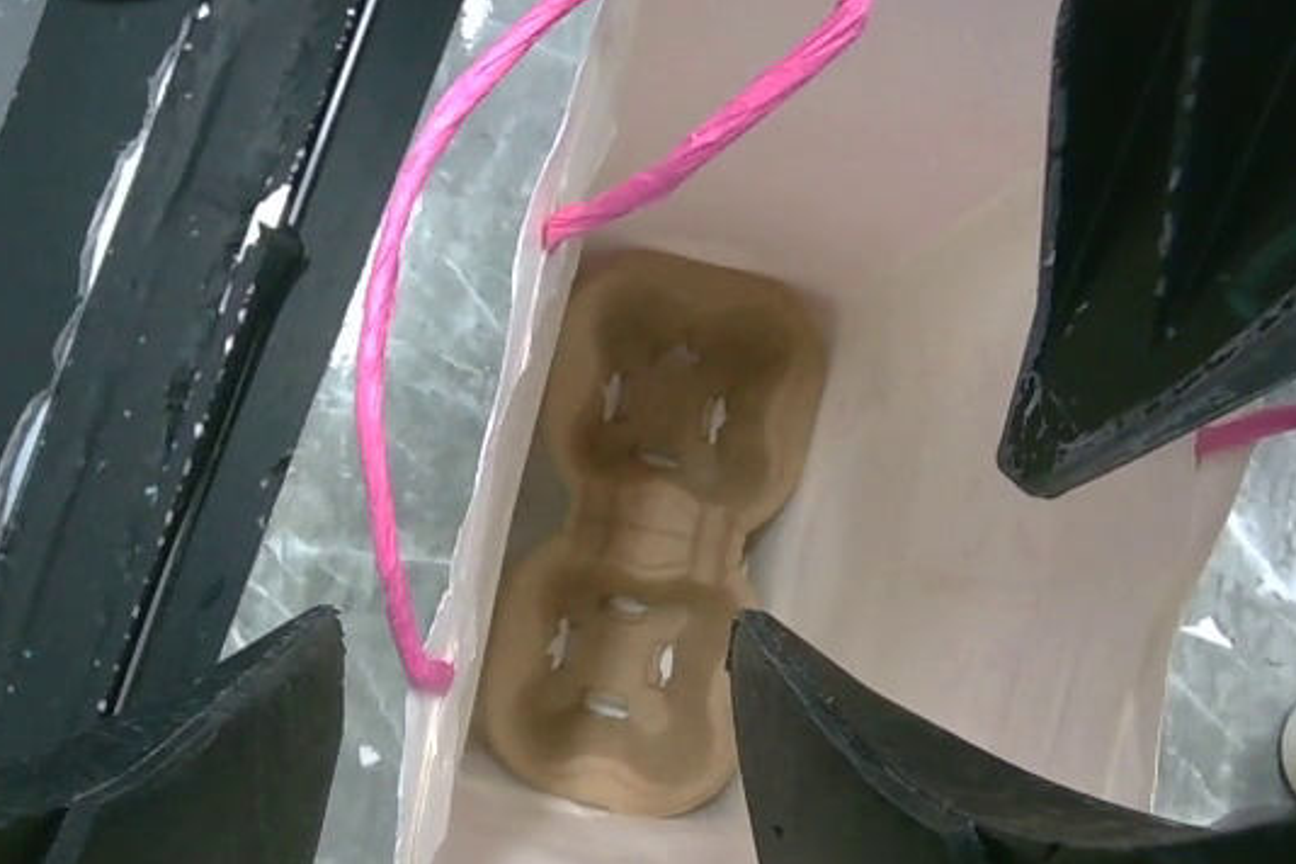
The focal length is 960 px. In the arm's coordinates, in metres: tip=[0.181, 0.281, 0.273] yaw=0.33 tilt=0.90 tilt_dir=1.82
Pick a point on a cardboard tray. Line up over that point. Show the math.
Cardboard tray: at (658, 561)
Going straight down, the gripper lands at: (504, 577)
Gap right in the image ≈ 0.060 m
Gap up in the image ≈ 0.007 m
Image right, in the arm's axes = (cos(yaw), sin(yaw)) = (cos(0.33), sin(0.33)) = (0.946, 0.324)
Image up, in the arm's axes = (-sin(yaw), cos(yaw)) = (-0.324, 0.946)
Move = gap right × image right + gap up × image up = 0.060 × (0.946, 0.324) + 0.007 × (-0.324, 0.946) = (0.054, 0.026) m
Target = tip + move = (0.181, 0.281) + (0.054, 0.026) = (0.235, 0.307) m
Length of the move = √(0.054² + 0.026²) = 0.060 m
Lined up to begin with (within 0.02 m)? 0.060 ≥ 0.02, so no
